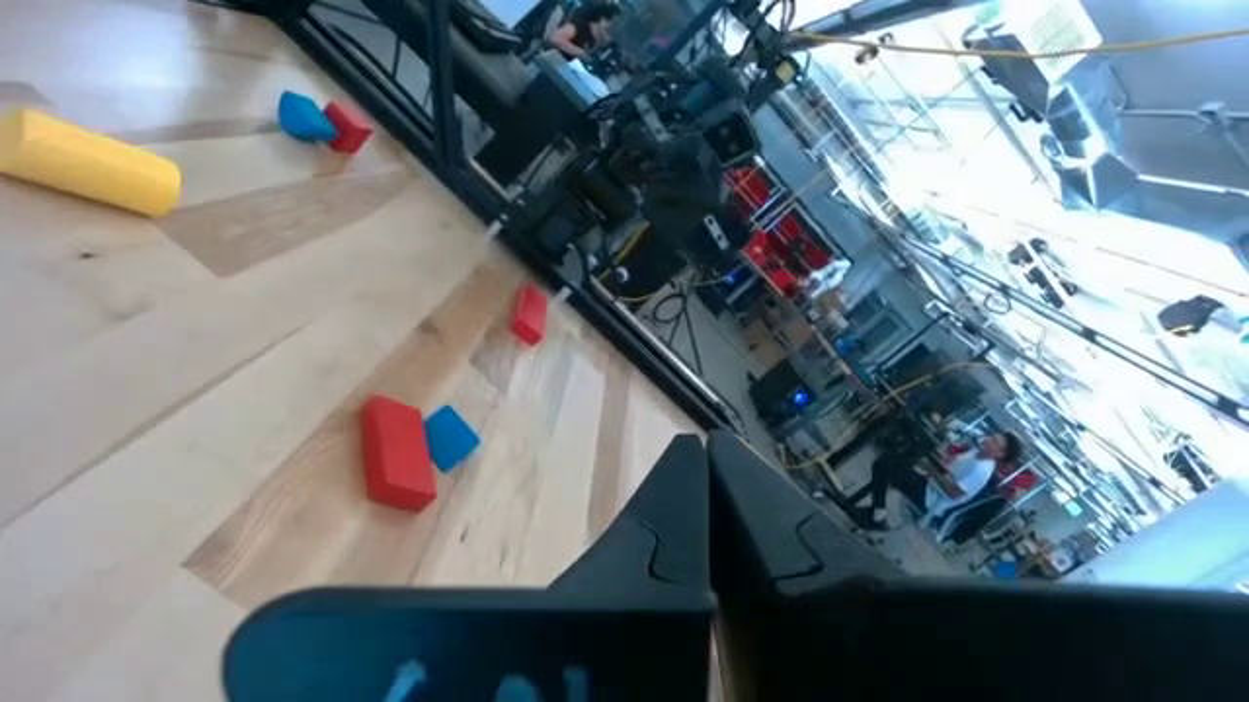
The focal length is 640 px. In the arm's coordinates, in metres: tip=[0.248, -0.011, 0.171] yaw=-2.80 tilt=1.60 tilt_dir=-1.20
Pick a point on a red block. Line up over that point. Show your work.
Red block: pixel (401, 486)
Spot straight below the gripper: below the image
Error right in the image ≈ -0.013 m
Error up in the image ≈ 0.176 m
Image right, in the arm's axes = (cos(yaw), sin(yaw)) = (cos(-2.80), sin(-2.80)) = (-0.942, -0.335)
Image up, in the arm's axes = (-sin(yaw), cos(yaw)) = (0.335, -0.942)
Move = error right · image right + error up · image up = -0.013 · (-0.942, -0.335) + 0.176 · (0.335, -0.942) = (0.071, -0.161) m
Target = tip + move = (0.248, -0.011) + (0.071, -0.161) = (0.319, -0.172) m
Length of the move = √(0.071² + (-0.161)²) = 0.176 m
Lined up already (within 0.02 m)? 0.176 ≥ 0.02, so no
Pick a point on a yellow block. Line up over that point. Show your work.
Yellow block: pixel (63, 156)
Spot straight below the gripper: below the image
Error right in the image ≈ -0.219 m
Error up in the image ≈ 0.190 m
Image right, in the arm's axes = (cos(yaw), sin(yaw)) = (cos(-2.80), sin(-2.80)) = (-0.942, -0.335)
Image up, in the arm's axes = (-sin(yaw), cos(yaw)) = (0.335, -0.942)
Move = error right · image right + error up · image up = -0.219 · (-0.942, -0.335) + 0.190 · (0.335, -0.942) = (0.270, -0.106) m
Target = tip + move = (0.248, -0.011) + (0.270, -0.106) = (0.518, -0.117) m
Length of the move = √(0.270² + (-0.106)²) = 0.290 m
Lined up already (within 0.02 m)? 0.290 ≥ 0.02, so no
